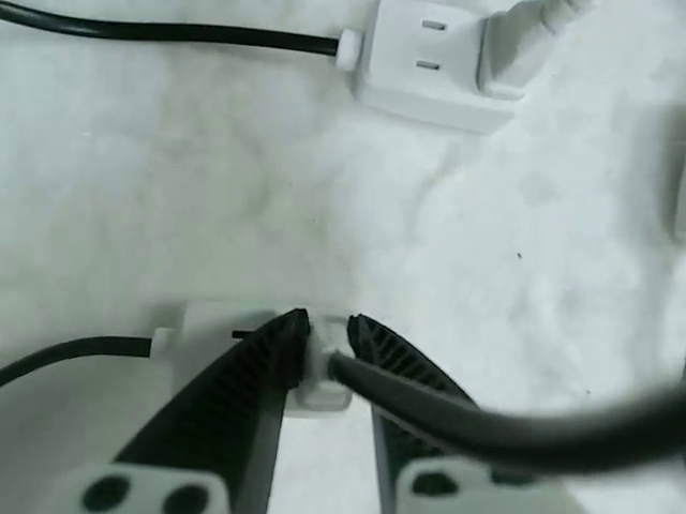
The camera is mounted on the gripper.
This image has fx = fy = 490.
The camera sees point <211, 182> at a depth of 15.0 centimeters.
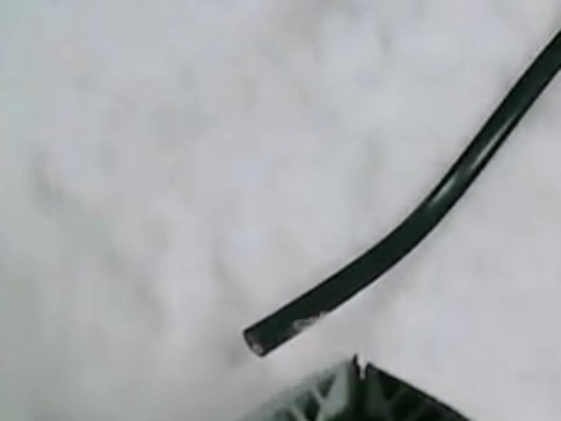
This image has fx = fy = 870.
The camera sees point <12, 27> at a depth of 19.4 centimeters.
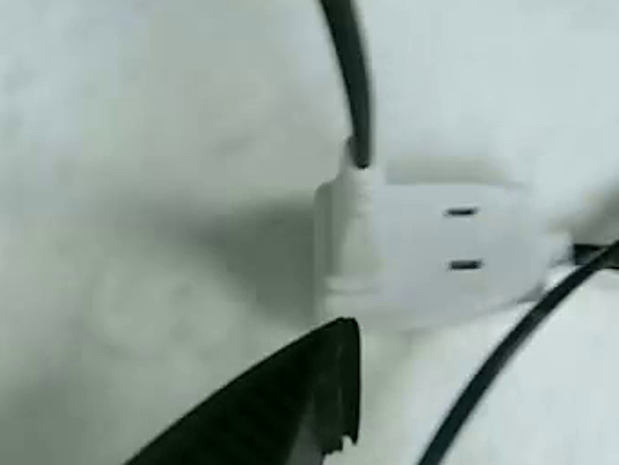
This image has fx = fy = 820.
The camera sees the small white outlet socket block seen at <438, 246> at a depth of 17.0 centimeters.
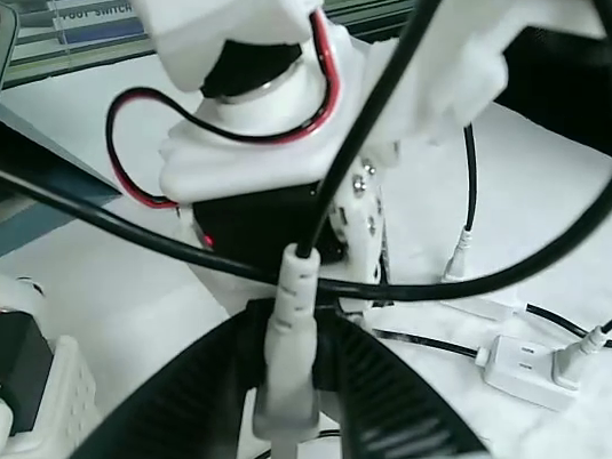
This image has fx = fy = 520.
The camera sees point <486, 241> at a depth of 34.0 centimeters.
